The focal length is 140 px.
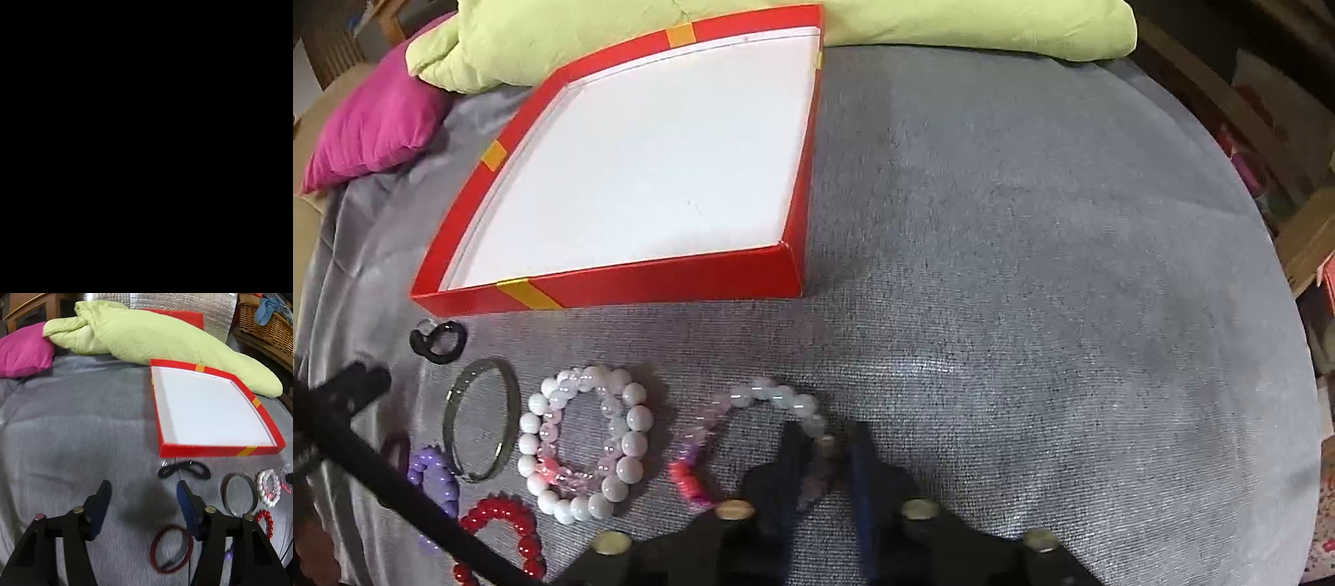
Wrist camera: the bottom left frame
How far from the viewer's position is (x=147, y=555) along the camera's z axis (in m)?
0.100

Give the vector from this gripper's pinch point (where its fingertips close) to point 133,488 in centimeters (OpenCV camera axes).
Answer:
(-1.1, 1.1, 1.7)

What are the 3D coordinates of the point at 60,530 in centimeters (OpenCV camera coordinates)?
(-5.1, 5.3, 5.7)

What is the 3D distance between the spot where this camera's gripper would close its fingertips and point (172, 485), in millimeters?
42

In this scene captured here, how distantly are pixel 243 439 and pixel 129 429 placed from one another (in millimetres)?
195

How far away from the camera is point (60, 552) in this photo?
3.40 inches

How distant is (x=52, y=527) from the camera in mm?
56

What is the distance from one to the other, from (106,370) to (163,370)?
16.0 centimetres

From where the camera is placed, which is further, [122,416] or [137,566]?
[122,416]

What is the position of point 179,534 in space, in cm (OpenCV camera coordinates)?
(3.5, 9.7, 11.5)

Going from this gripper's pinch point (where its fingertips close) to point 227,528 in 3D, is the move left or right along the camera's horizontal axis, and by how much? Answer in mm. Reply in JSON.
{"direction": "right", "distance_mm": 52}

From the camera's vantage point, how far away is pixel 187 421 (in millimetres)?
215

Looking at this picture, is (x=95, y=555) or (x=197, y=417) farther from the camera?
(x=197, y=417)

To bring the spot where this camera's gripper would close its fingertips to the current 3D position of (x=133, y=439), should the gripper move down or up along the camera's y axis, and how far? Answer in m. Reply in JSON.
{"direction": "up", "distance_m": 0.043}

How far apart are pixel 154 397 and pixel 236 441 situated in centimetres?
15.5

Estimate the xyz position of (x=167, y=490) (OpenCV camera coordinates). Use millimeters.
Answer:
(23, 57, 146)

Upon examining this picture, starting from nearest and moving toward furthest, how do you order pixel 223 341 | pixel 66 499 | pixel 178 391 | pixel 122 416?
pixel 66 499 → pixel 122 416 → pixel 178 391 → pixel 223 341

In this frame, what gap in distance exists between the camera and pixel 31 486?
12.5 cm

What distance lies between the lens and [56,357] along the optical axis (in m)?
0.338

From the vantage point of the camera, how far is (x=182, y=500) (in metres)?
0.100

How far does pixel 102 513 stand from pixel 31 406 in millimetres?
300

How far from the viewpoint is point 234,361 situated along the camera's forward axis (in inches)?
12.13

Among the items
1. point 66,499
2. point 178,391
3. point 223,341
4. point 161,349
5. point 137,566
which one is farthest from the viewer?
point 223,341

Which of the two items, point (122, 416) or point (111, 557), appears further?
point (122, 416)

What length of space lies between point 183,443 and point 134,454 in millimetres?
69

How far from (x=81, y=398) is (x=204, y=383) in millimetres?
285

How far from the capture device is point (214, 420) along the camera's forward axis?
222mm
